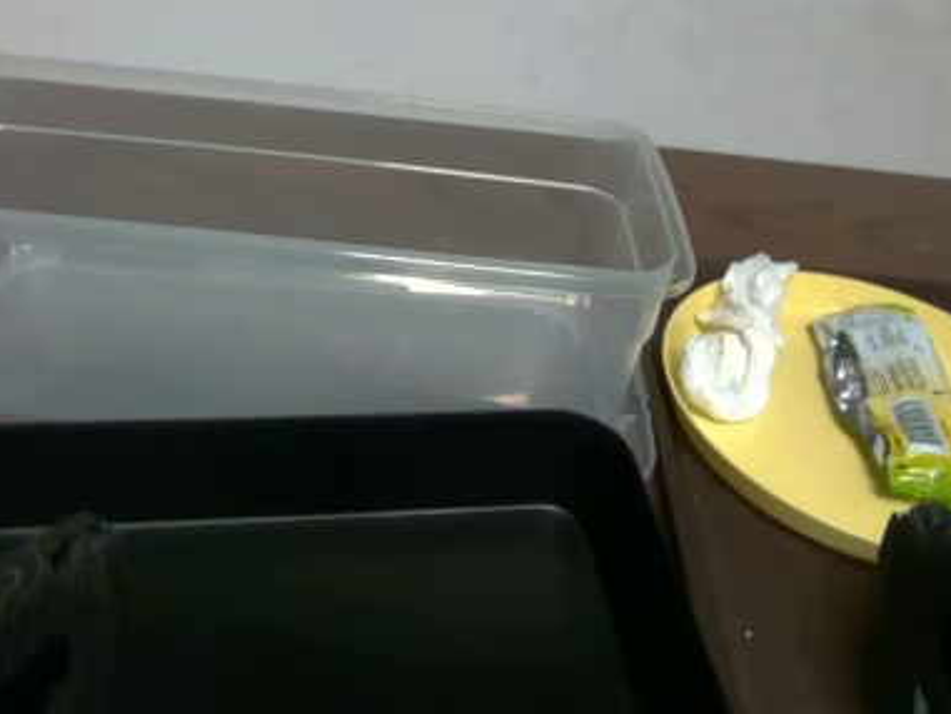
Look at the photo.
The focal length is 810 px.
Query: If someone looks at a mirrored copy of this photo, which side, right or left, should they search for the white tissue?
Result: left
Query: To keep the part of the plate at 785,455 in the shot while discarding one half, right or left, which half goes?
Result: left
